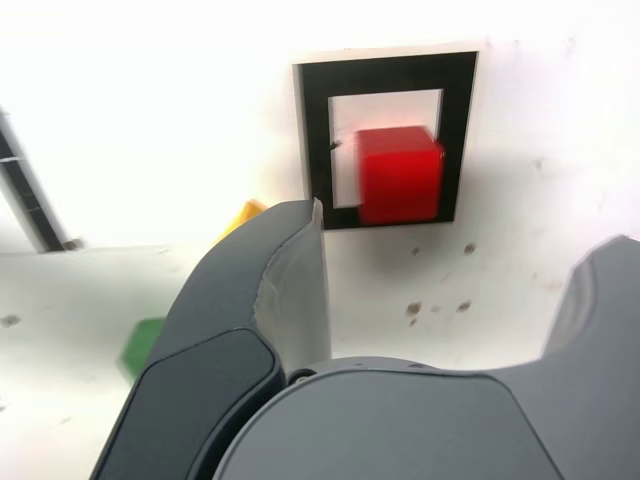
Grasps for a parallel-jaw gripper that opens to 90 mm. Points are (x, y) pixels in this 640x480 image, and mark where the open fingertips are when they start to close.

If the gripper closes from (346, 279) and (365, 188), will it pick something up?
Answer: No

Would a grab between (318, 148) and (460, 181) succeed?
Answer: Yes

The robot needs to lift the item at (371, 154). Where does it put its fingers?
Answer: [[338, 169], [444, 163]]

